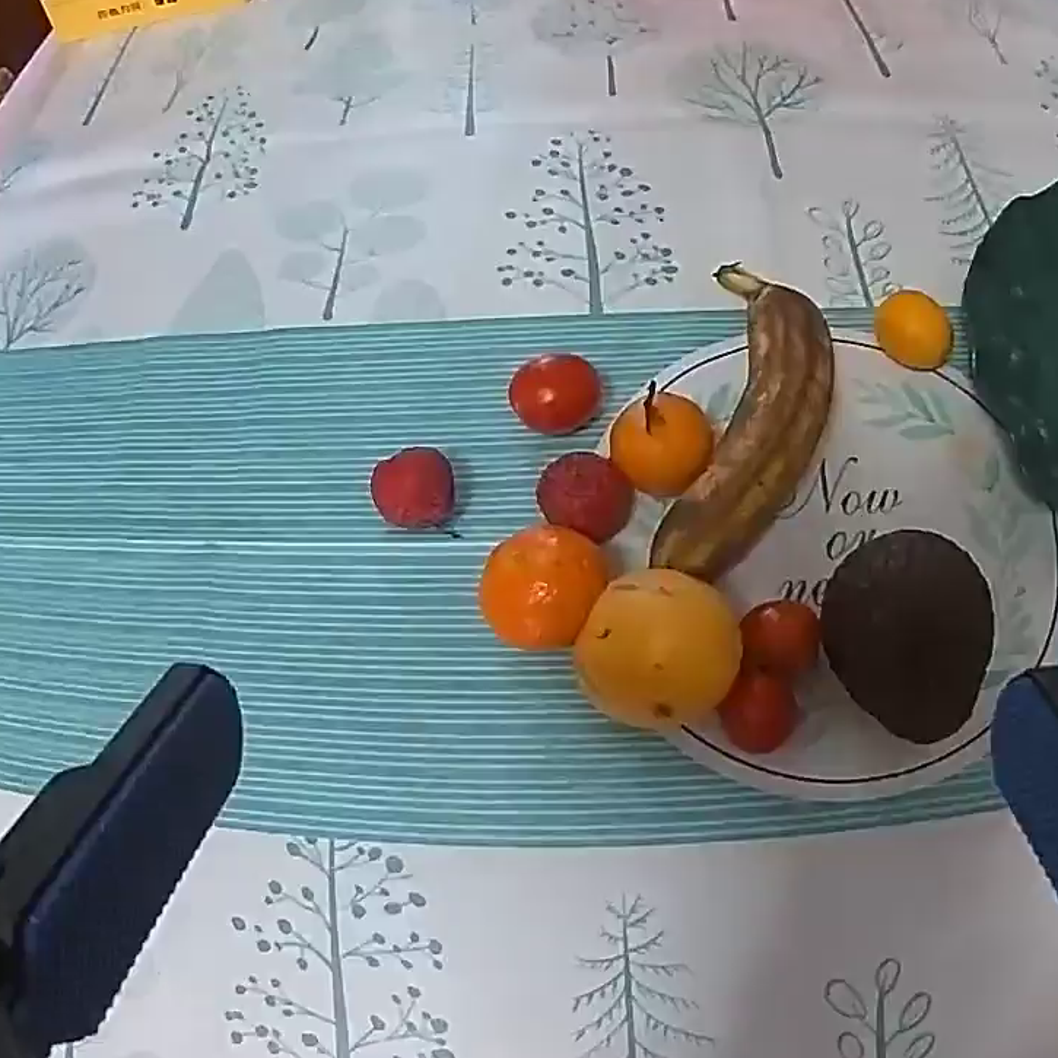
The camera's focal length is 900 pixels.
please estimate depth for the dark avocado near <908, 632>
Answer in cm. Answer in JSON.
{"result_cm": 27.7}
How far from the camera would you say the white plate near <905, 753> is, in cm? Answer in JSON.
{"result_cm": 29.9}
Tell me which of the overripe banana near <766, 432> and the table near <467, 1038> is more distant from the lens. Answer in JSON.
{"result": "overripe banana"}
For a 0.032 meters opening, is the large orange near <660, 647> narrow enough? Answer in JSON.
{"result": false}
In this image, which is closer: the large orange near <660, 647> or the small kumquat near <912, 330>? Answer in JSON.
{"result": "large orange"}
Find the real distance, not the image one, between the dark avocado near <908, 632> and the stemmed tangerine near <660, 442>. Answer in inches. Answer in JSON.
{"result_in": 4.6}
